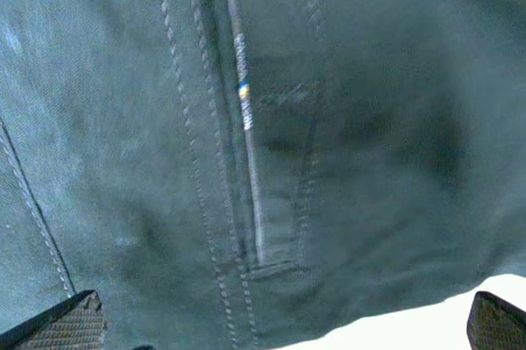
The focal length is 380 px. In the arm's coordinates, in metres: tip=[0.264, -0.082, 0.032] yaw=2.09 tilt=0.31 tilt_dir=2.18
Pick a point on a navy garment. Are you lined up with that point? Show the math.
Navy garment: pixel (261, 148)
Where the gripper would land: (248, 220)
Gap right in the picture ≈ 0.005 m
Gap up in the picture ≈ 0.026 m
Picture right, in the arm's axes = (cos(yaw), sin(yaw)) = (cos(2.09), sin(2.09)) = (-0.496, 0.868)
Picture up, in the arm's axes = (-sin(yaw), cos(yaw)) = (-0.868, -0.496)
Move = gap right × picture right + gap up × picture up = 0.005 × (-0.496, 0.868) + 0.026 × (-0.868, -0.496) = (-0.025, -0.009) m
Goal = tip + move = (0.264, -0.082) + (-0.025, -0.009) = (0.239, -0.091) m
Distance to move = √((-0.025)² + (-0.009)²) = 0.027 m
Lined up (within 0.02 m)? 0.027 ≥ 0.02, so no
